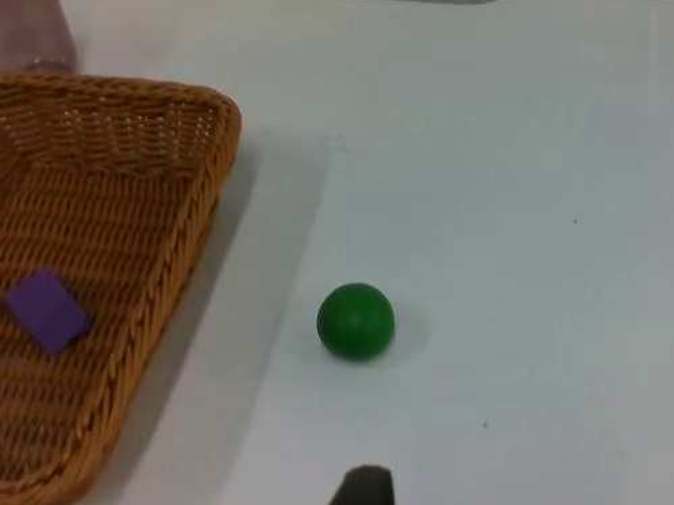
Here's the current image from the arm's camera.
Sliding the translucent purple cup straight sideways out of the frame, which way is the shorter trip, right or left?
Left.

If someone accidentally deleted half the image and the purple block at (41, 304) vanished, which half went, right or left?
Left.

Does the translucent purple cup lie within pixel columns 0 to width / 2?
Yes.

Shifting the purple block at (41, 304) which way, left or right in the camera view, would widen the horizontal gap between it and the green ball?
Left.

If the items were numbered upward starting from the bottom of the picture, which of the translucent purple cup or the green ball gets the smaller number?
The green ball.

